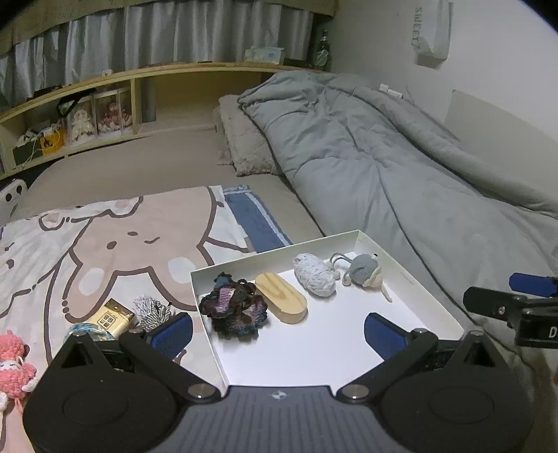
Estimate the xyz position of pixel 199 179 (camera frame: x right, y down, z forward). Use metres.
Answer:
(-0.227, -0.218, 0.703)

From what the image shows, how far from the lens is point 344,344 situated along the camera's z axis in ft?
1.107

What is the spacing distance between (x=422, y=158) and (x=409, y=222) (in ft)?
1.017

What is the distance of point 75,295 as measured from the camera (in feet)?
1.094

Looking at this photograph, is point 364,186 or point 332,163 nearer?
point 364,186

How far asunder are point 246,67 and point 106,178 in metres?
0.705

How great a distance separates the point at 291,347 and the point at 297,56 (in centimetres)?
147.8

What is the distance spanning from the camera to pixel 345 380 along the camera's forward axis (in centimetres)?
29.6

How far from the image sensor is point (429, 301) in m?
0.355

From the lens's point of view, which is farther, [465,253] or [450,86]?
[450,86]

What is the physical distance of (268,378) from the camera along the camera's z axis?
292mm

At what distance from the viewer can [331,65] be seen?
1.153m

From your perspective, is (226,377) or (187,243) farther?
(187,243)

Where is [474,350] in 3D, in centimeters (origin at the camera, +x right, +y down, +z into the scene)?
(7.2, 3.5, 7.2)

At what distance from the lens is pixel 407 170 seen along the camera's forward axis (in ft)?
1.634

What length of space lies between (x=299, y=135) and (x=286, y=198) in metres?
0.176

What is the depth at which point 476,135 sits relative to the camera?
61.1 centimetres
